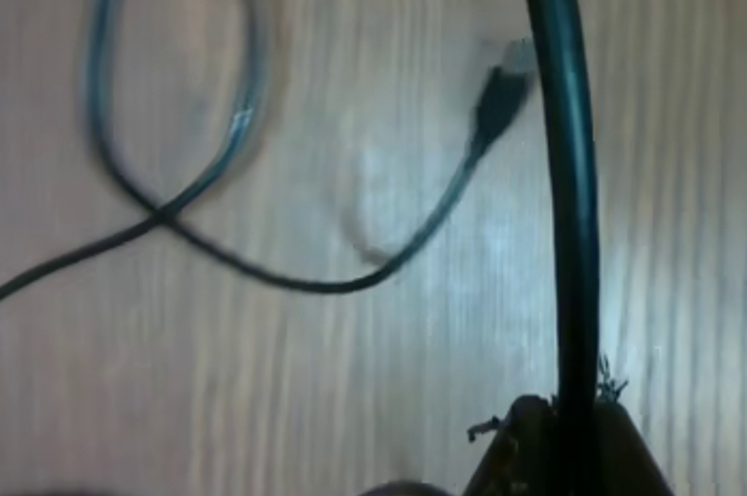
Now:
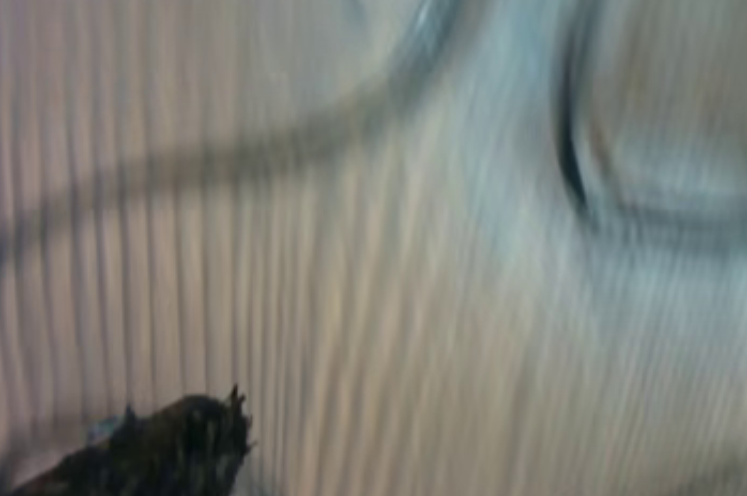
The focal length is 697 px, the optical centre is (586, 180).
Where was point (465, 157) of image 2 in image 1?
[281, 195]
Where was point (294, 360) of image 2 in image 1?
[174, 388]
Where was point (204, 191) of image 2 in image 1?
[89, 266]
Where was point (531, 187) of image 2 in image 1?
[331, 206]
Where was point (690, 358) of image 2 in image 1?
[467, 306]
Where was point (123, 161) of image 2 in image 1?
[21, 257]
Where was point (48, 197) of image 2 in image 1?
out of view
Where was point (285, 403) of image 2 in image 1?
[171, 428]
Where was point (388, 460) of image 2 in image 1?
[262, 456]
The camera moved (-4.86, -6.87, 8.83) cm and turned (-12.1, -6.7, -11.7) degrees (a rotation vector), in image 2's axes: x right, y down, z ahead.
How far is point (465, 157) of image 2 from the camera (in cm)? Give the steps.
Match in image 1: (281, 195)
Lens distortion: small
Without the rotation = (281, 195) rotated by (12.1, 6.7, 11.7) degrees = (385, -4)
Shift in y = -4 - 157 = -161 px
Pixels from centre = -4 - 180 = -184 px
Depth = (focal length * move down - pixels from centre * move ahead) / shift = (697 * (-6.87) - (-184) * 8.83) / (-161) = (-4788.39 - (-1624.72)) / (-161) = -3163.67 / (-161) = 19.7 cm
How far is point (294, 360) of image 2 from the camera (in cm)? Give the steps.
Match in image 1: (174, 388)
Lens distortion: small
Without the rotation = (174, 388) rotated by (12.1, 6.7, 11.7) degrees = (270, 157)
Shift in y = 157 - 360 = -203 px
Pixels from centre = 157 - 180 = -23 px
Depth = (focal length * move down - pixels from centre * move ahead) / shift = (697 * (-6.87) - (-23) * 8.83) / (-203) = (-4788.39 - (-203.09)) / (-203) = -4585.3 / (-203) = 22.6 cm
